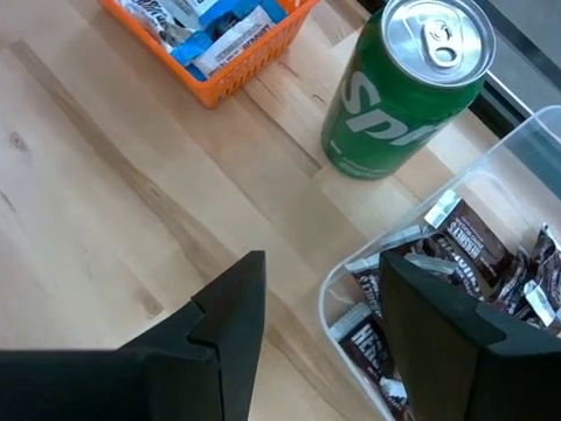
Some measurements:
(1) Can you tell me which is farther away, point <274, 291> or point <434, 303>? Answer in JSON.
Solution: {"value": "point <274, 291>"}
(2) Work out which of point <83, 346> and point <11, 69> is closer to the camera. Answer in JSON.
Solution: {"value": "point <83, 346>"}
(3) If I'm looking through this camera, how far away is point <511, 190>, in cm? A rough figure will do. Answer in JSON.
Solution: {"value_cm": 28}
